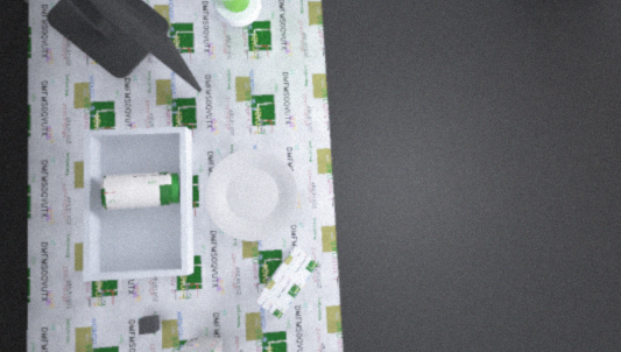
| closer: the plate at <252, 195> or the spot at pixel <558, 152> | The plate at <252, 195>. |
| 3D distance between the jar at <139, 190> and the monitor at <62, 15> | 0.44 meters. |
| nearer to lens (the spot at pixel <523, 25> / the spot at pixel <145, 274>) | The spot at pixel <145, 274>. |
